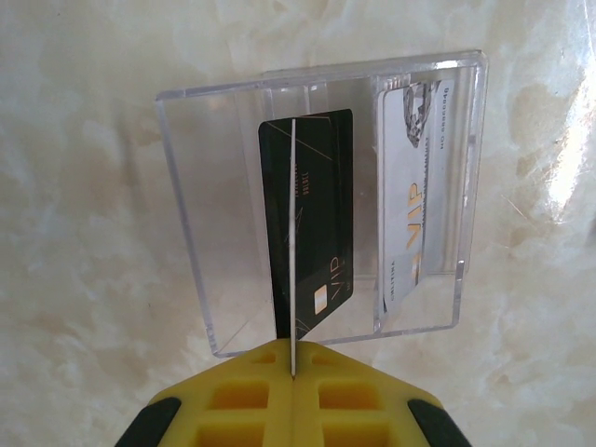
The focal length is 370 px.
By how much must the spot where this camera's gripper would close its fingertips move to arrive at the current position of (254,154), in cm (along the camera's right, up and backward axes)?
(-1.9, 6.9, -8.4)

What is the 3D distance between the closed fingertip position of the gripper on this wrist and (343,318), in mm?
121

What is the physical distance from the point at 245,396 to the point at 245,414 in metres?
0.01

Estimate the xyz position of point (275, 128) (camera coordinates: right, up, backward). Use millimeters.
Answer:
(-4, 26, -96)

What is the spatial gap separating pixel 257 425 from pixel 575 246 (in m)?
0.19

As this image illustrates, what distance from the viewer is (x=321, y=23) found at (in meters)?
0.15

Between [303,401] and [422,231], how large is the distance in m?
0.11

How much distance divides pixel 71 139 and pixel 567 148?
0.777 feet

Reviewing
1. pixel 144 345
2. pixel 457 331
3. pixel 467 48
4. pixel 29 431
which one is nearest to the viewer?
pixel 467 48

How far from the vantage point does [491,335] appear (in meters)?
0.20

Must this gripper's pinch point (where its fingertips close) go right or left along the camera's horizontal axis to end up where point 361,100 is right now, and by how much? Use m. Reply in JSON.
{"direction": "right", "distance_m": 0.030}

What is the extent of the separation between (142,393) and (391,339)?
0.18 meters

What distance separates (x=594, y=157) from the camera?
0.16 meters

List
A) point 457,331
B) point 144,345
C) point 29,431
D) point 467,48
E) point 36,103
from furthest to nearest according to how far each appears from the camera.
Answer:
point 29,431, point 144,345, point 457,331, point 36,103, point 467,48

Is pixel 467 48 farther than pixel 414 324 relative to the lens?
No

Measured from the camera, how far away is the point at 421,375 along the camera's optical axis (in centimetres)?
22.2

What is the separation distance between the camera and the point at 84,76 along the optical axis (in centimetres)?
17.2

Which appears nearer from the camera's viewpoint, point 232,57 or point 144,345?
point 232,57

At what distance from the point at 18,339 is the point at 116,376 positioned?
72mm

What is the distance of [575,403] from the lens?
0.22 meters

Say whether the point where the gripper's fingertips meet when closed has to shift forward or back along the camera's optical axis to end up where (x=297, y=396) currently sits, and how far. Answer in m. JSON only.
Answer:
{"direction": "back", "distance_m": 0.029}

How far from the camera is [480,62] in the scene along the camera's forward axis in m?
0.15

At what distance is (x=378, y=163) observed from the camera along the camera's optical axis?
0.12 meters

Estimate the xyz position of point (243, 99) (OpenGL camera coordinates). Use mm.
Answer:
(-22, 59, -168)

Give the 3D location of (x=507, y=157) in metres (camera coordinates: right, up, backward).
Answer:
(0.098, 0.031, -0.166)

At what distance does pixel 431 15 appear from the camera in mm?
147
